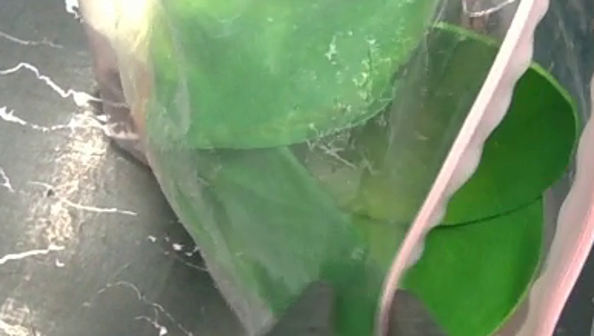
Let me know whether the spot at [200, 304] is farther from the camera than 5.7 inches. yes
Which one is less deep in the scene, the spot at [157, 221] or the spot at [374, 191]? the spot at [374, 191]
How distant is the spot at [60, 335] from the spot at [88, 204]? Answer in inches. 2.7 inches
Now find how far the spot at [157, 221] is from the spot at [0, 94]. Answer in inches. 4.0 inches
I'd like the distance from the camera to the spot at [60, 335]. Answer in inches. 13.3 inches
